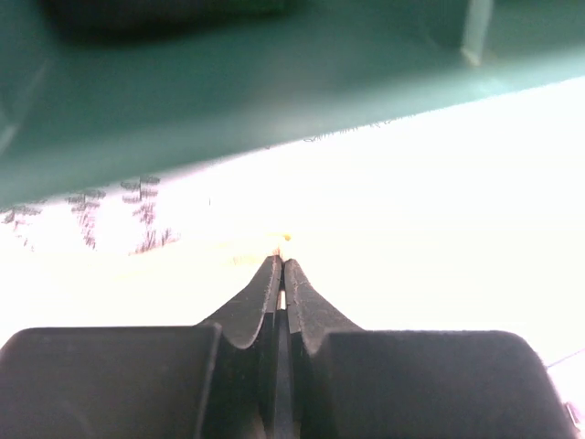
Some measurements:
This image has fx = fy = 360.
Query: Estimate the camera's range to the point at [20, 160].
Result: ~0.106 metres
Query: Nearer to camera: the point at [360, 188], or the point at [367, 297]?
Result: the point at [360, 188]
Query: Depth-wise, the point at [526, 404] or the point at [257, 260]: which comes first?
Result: the point at [526, 404]
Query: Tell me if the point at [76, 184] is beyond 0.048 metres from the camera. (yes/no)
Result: yes
